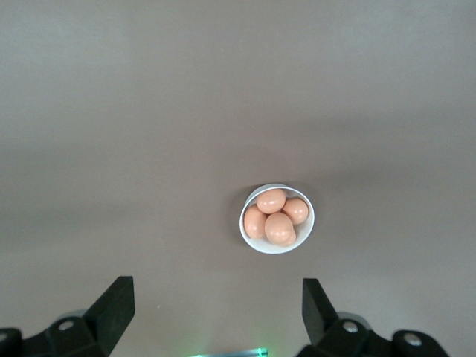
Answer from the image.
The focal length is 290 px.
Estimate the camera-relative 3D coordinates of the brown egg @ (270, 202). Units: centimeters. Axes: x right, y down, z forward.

(4.5, 3.4, 42.8)

